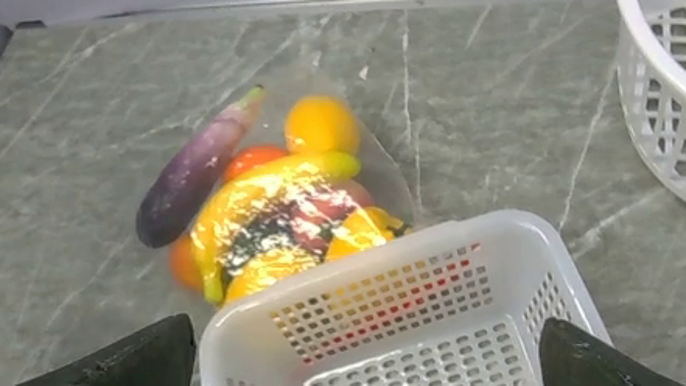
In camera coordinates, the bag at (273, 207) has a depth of 49.3 centimeters.
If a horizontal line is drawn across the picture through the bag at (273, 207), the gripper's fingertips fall below it.
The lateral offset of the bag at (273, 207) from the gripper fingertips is 8.7 centimeters left.
